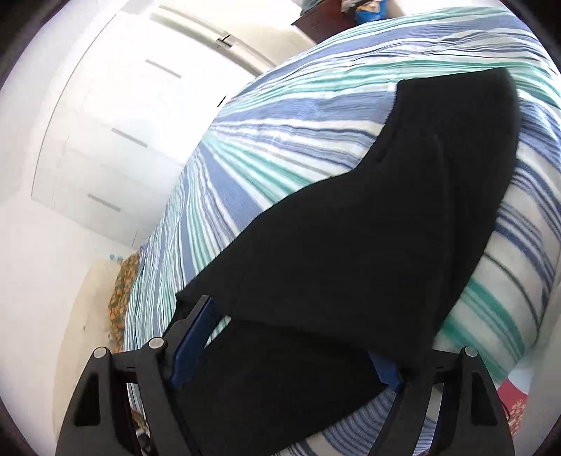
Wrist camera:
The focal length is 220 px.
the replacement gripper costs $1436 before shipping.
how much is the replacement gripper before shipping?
it's $1436 before shipping.
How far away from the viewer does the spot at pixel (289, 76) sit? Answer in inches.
About 18.9 inches.
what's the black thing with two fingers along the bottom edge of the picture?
a robot gripper
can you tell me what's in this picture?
a folded piece of black clothing lies on a bed with wavy blue, green and white striped bedding, with a black gripper in front and white pillows off to the left.
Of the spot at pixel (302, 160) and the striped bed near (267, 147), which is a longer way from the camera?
The striped bed near (267, 147).
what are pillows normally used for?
resting your head on
